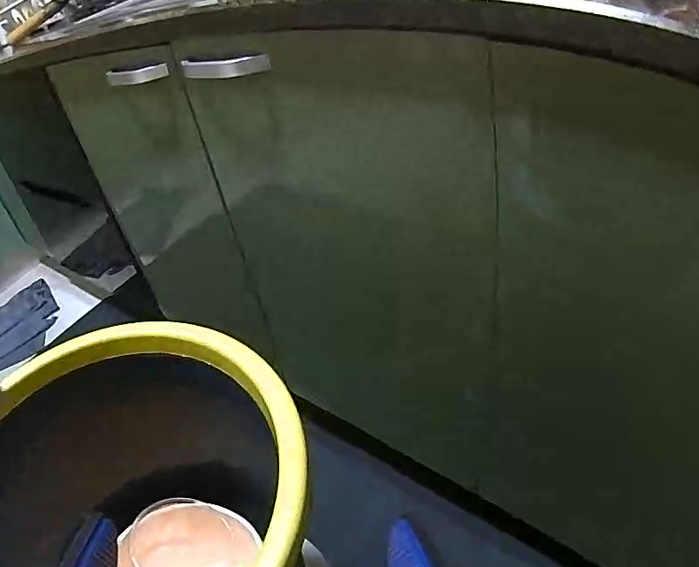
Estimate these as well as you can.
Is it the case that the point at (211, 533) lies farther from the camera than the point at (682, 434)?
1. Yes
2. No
2

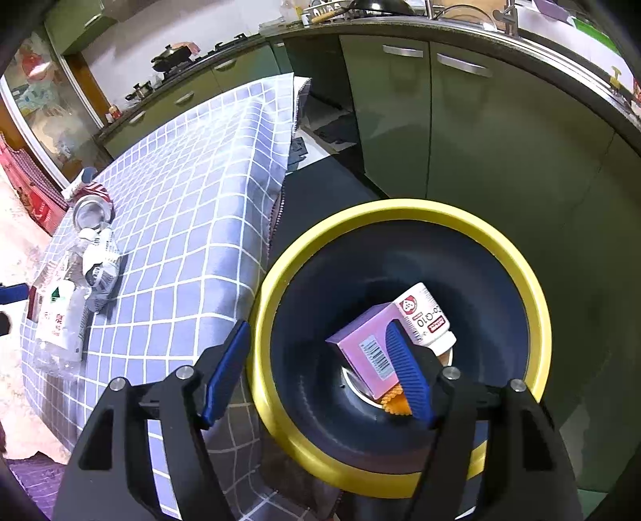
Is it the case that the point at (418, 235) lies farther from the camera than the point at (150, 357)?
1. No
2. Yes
2

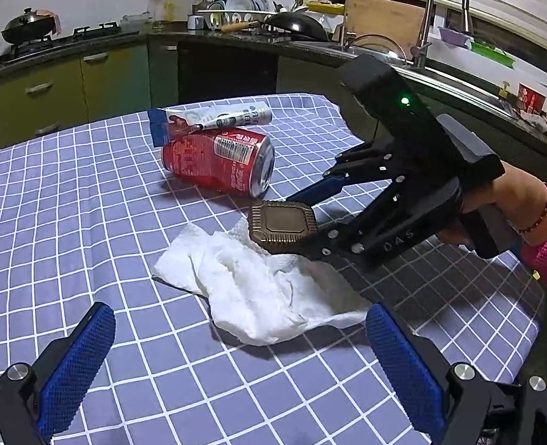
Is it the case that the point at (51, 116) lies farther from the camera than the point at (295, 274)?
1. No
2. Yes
2

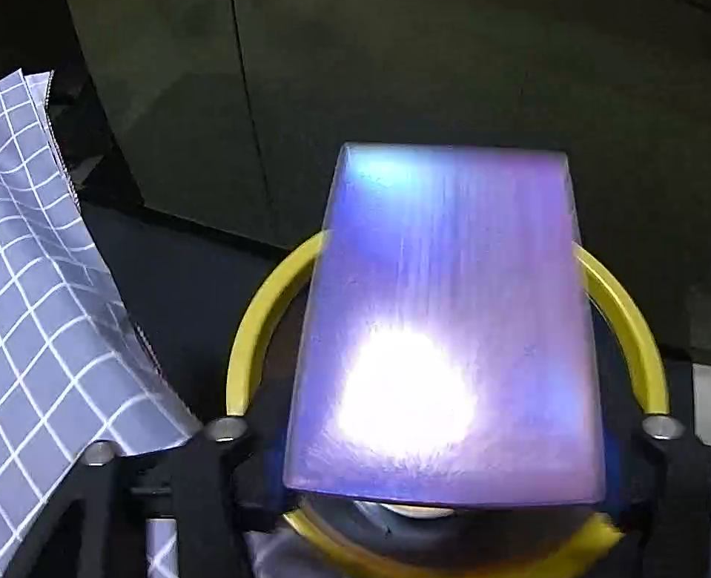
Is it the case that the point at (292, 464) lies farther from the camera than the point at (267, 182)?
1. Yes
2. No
2

